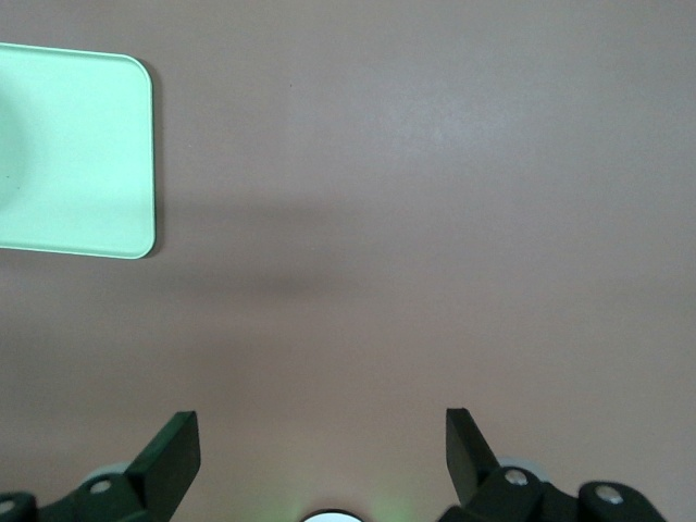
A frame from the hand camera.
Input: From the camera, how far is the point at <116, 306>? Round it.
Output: 0.62 metres
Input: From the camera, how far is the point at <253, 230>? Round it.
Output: 0.59 metres
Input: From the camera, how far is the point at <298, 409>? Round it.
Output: 0.66 metres
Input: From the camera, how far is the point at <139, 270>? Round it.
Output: 0.60 metres
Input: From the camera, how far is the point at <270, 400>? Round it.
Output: 0.65 metres
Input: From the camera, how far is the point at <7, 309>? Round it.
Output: 0.62 metres
